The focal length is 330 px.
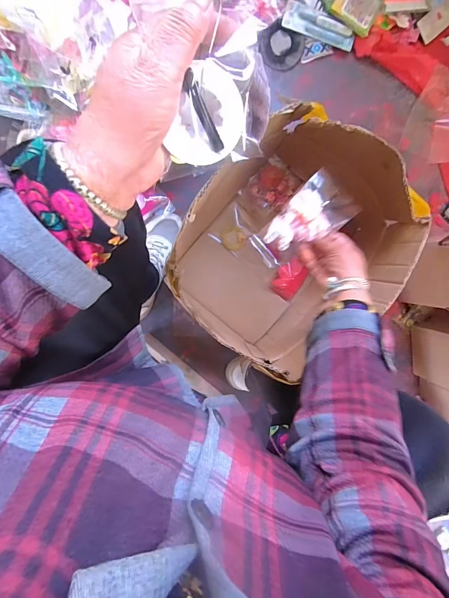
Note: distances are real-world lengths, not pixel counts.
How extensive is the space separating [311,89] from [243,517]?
82.7cm

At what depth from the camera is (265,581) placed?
0.171 metres

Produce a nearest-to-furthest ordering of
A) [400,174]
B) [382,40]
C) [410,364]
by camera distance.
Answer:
[400,174], [382,40], [410,364]

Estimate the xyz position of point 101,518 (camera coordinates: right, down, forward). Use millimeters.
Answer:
(-60, 107, 159)

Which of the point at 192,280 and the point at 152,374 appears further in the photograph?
the point at 192,280

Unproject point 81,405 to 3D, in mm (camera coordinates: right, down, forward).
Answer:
(-94, 70, 215)

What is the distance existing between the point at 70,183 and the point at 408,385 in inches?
35.30

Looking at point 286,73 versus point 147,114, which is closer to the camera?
point 147,114

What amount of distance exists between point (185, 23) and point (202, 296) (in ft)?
1.870

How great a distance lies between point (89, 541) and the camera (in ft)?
0.486

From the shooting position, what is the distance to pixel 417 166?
762 millimetres

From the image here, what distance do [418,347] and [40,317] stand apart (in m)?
0.833

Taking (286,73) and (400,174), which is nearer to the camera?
(400,174)

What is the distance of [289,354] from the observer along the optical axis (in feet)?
2.090

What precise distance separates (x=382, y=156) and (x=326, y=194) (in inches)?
4.15

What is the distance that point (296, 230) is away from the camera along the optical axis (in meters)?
0.520

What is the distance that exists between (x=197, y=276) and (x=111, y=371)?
0.395 metres

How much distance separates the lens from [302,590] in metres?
0.173

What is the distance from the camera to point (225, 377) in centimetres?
76.5

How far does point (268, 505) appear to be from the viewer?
21.9 centimetres

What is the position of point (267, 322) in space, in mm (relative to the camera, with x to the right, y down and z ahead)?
(100, 54, 761)

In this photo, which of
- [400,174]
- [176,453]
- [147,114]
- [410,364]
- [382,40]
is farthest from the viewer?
[410,364]

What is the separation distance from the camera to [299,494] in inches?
9.68
